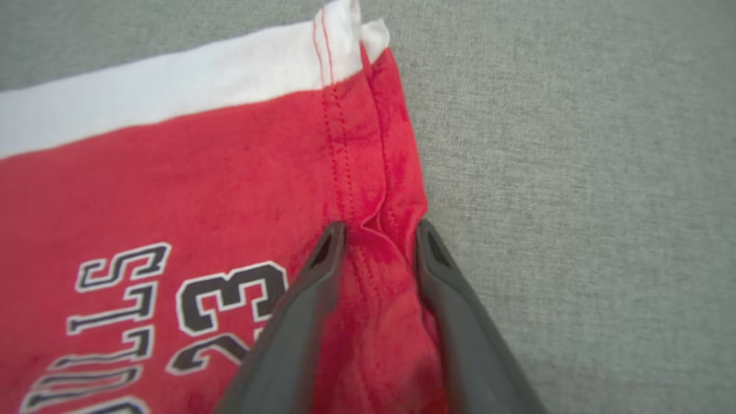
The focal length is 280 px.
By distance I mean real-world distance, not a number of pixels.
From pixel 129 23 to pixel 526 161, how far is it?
7.03 inches

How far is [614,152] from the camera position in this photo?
0.344ft

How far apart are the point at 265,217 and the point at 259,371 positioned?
53mm

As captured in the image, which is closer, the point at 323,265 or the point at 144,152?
the point at 323,265

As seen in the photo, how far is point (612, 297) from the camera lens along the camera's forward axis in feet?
0.30

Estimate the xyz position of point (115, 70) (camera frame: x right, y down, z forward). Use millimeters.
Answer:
(-107, -58, 115)

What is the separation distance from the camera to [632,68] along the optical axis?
0.12m

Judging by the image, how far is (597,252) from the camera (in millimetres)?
95

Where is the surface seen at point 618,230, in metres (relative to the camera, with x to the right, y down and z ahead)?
(0.088, 0.009, 0.097)

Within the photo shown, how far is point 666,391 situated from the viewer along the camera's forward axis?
8.5 cm

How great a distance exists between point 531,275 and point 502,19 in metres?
0.11

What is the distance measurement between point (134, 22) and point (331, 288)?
148 millimetres

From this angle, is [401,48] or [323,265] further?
[401,48]

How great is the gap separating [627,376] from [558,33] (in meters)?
0.13

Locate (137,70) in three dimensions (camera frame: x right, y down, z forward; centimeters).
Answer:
(-9.8, -5.7, 11.6)

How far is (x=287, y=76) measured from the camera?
0.11m

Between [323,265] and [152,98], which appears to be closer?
[323,265]

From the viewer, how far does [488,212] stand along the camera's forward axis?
0.10 meters

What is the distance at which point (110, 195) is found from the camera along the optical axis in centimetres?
10.2

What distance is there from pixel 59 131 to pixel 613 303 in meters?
0.22

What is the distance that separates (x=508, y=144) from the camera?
0.344 feet
